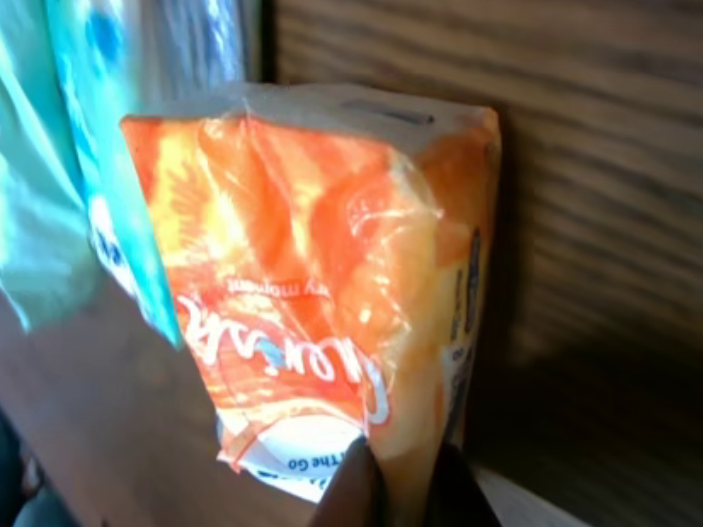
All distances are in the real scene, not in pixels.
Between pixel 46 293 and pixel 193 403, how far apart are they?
0.213 feet

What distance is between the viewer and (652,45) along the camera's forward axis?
0.058 meters

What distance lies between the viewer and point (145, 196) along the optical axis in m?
0.089

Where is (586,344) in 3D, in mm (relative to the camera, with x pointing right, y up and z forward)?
(33, -11, 75)

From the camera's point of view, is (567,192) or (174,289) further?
(174,289)

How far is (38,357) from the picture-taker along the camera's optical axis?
0.353m

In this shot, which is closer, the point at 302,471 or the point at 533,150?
the point at 533,150

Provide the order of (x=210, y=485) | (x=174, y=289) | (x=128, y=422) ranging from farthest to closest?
(x=128, y=422) → (x=210, y=485) → (x=174, y=289)

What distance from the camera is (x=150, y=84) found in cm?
9.6

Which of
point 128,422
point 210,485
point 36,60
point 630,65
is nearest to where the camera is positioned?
point 630,65

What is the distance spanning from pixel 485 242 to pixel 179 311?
0.180 ft

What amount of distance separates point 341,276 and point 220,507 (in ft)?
0.532

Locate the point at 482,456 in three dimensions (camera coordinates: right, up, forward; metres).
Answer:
(0.024, -0.035, 0.097)

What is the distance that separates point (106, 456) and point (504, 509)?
26.3 cm

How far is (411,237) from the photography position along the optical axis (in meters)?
0.062

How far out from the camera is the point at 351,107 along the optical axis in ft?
0.247

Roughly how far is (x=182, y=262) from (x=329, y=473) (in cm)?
4.3

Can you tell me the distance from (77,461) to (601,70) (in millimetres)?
387

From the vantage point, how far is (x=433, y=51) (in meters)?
0.080

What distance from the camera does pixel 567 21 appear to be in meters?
0.064

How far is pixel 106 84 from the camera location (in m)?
0.098

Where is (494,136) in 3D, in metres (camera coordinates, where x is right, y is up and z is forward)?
(0.019, 0.017, 0.071)

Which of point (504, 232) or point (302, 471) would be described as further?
point (302, 471)
